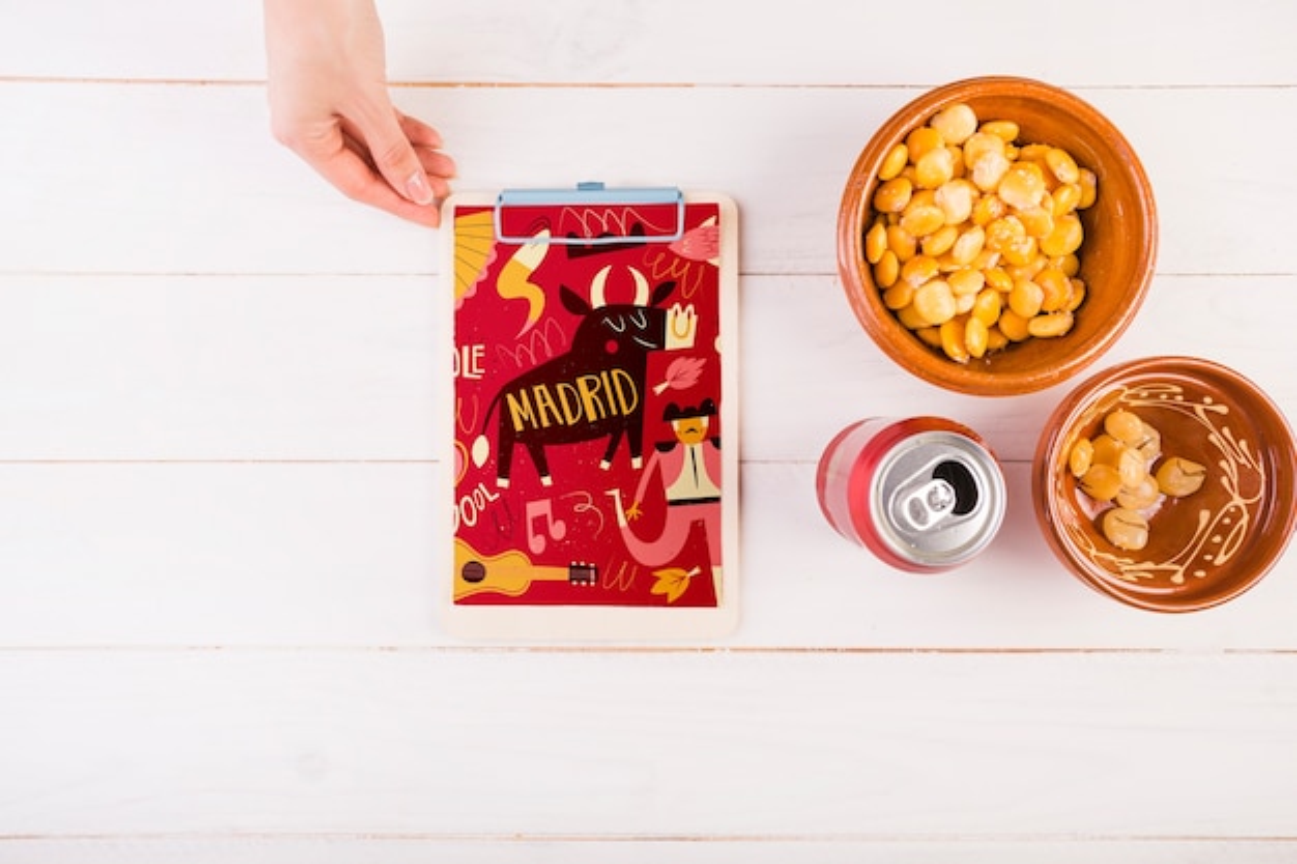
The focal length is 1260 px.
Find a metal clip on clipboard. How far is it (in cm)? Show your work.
Pixel: (589, 202)
Edges: (496, 212), (682, 208)
Size in the image = sqrt((682 - 496)^2 + (212 - 208)^2) = 186 px
Real size ≈ 9.8 cm
Distance from the camera = focal length * real size / size in the image = 1260 * 9.8 / 186 = 66.4 cm
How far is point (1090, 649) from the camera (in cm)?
67.0
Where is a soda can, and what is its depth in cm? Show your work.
Pixel: (912, 492)
Edges: (819, 467), (1003, 514)
Size in the image = sqrt((1003 - 819)^2 + (514 - 467)^2) = 190 px
Real size ≈ 8.8 cm
Distance from the camera = focal length * real size / size in the image = 1260 * 8.8 / 190 = 58.4 cm
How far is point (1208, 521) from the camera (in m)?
0.63
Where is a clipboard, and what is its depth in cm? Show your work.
Pixel: (591, 415)
Edges: (591, 183), (591, 639)
Size in the image = 639 - 183 = 456 px
Real size ≈ 24.0 cm
Distance from the camera = focal length * real size / size in the image = 1260 * 24.0 / 456 = 66.3 cm
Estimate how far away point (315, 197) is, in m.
0.67
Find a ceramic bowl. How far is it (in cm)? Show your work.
Pixel: (1099, 251)
Edges: (896, 359), (1119, 135)
Size in the image = sqrt((1119 - 896)^2 + (359 - 135)^2) = 316 px
Real size ≈ 14.9 cm
Distance from the camera = focal length * real size / size in the image = 1260 * 14.9 / 316 = 59.4 cm
